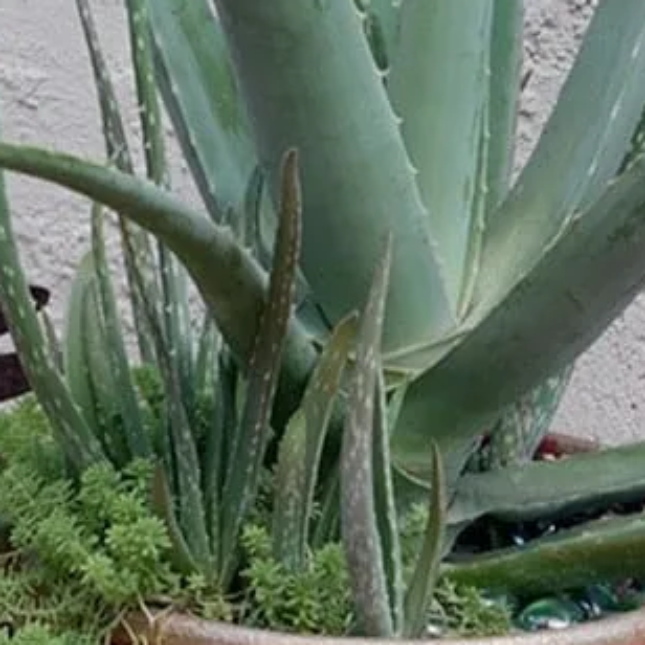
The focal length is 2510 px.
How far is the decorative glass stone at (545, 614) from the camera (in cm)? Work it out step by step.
Edges: (516, 618), (583, 611)
Real size ≈ 2.9 cm
Apparent size = √((583 − 516)² + (618 − 611)²) = 67 px
Depth = focal length × real size / apparent size = 2510 × 2.9 / 67 = 108.6 cm
